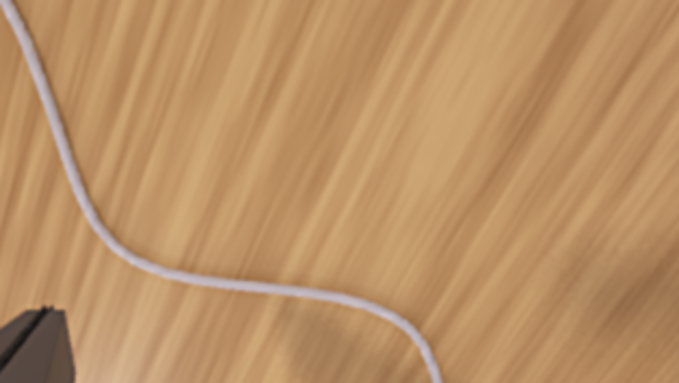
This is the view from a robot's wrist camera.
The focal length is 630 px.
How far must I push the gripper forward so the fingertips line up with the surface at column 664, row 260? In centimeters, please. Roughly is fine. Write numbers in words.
eight centimetres
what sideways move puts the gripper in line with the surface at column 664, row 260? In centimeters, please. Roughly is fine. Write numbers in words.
seventeen centimetres to the right
